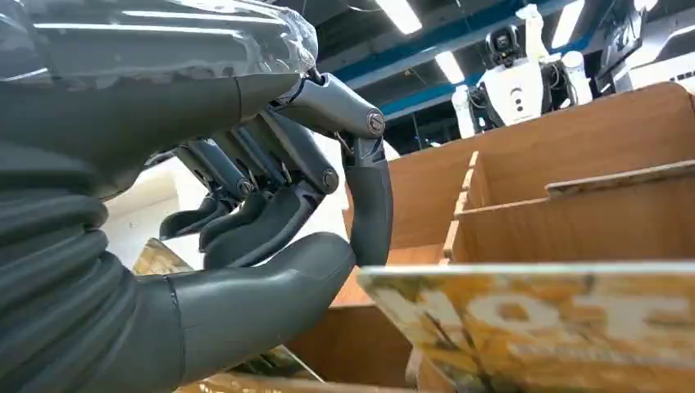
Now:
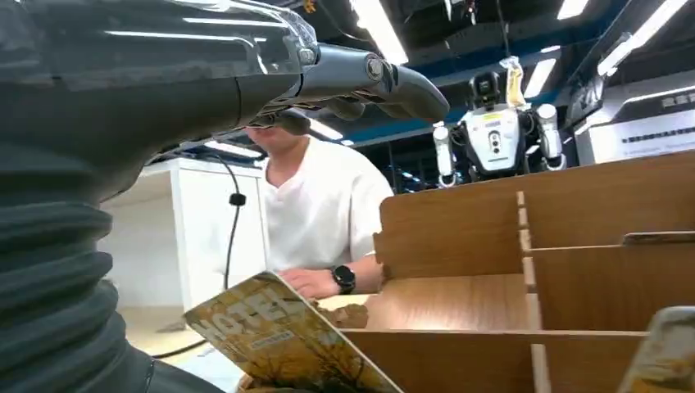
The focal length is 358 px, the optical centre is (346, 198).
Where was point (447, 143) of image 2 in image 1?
[467, 107]
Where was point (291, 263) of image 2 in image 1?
hidden
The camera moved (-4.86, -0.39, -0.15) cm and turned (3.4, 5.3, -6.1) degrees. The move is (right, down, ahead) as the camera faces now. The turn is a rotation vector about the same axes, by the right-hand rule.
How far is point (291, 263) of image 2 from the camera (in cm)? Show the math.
Same point in image 1: hidden, so can't triangulate
Depth by eye ~ 88.9 cm
